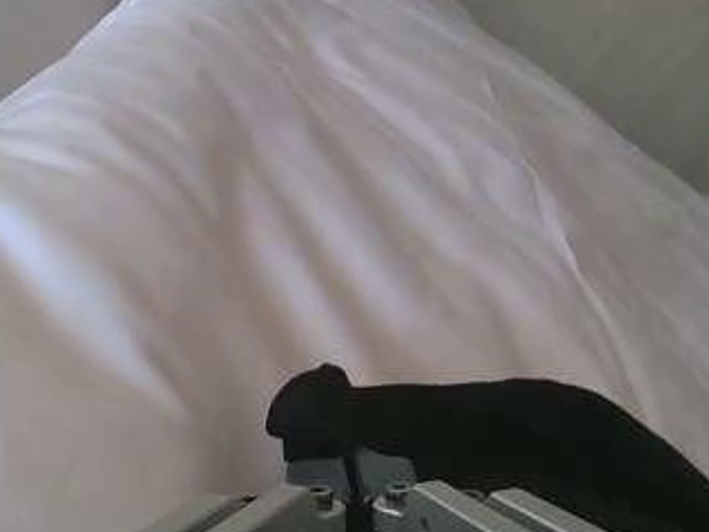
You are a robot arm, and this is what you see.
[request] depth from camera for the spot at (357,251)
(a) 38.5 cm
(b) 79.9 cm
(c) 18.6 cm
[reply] a
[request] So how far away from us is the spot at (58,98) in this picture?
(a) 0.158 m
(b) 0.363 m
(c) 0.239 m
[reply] b
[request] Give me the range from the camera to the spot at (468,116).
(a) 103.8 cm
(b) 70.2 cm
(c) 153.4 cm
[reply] b
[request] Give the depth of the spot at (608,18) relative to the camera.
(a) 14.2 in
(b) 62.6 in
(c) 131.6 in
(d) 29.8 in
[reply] c
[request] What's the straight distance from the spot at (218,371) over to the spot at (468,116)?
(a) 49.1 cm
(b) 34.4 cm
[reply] a
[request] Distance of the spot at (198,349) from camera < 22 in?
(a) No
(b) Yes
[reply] b
